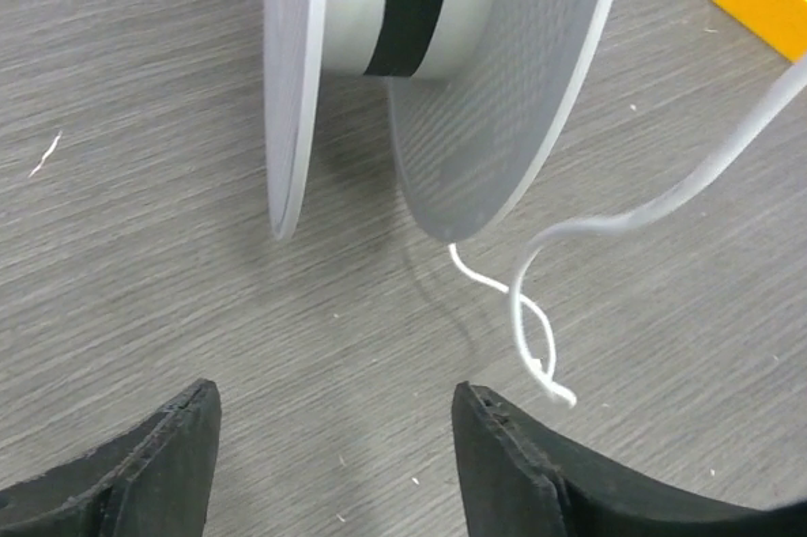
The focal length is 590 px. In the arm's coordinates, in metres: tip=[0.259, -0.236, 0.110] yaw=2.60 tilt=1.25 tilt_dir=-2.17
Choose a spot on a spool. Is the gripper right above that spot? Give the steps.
Spool: at (498, 61)
Going straight down, the gripper lands at: (303, 458)
Error right in the picture ~ 0.046 m
Error up in the picture ~ 0.107 m
Picture right, in the arm's axes = (cos(yaw), sin(yaw)) = (cos(2.60), sin(2.60)) = (-0.857, 0.516)
Picture up, in the arm's axes = (-sin(yaw), cos(yaw)) = (-0.516, -0.857)
Move = error right * picture right + error up * picture up = 0.046 * (-0.857, 0.516) + 0.107 * (-0.516, -0.857) = (-0.095, -0.068) m
Target = tip + move = (0.259, -0.236) + (-0.095, -0.068) = (0.164, -0.304) m
Distance to move = sqrt((-0.095)**2 + (-0.068)**2) = 0.117 m
Lined up (within 0.02 m)? 0.117 >= 0.02, so no
